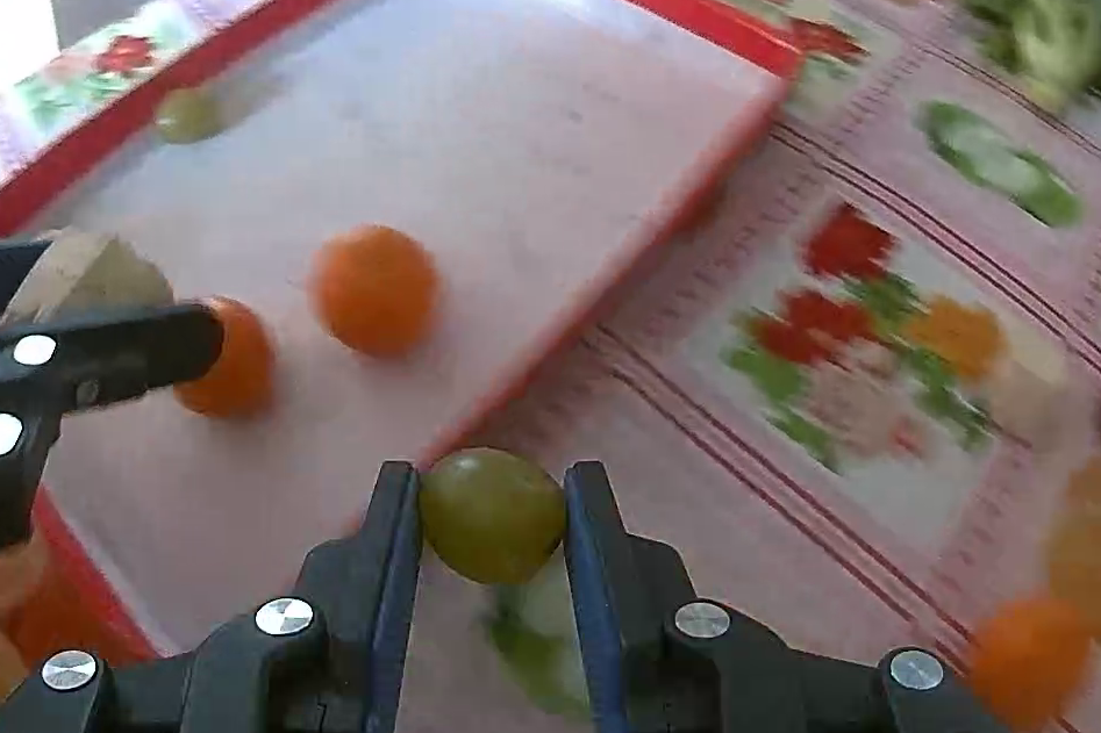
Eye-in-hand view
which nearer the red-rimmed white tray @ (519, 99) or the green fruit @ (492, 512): The green fruit
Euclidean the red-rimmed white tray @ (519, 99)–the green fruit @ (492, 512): 20 centimeters
